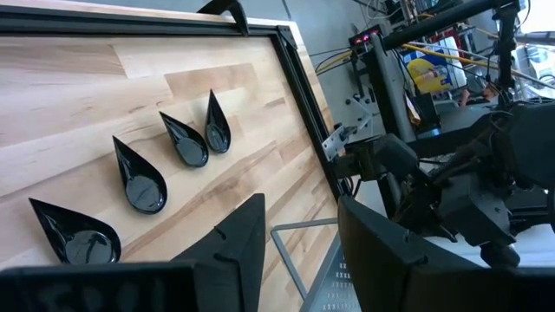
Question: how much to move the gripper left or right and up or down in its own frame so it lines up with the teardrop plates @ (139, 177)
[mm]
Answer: left: 168 millimeters; down: 71 millimeters

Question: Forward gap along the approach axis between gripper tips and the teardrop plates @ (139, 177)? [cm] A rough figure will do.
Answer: about 19 centimeters

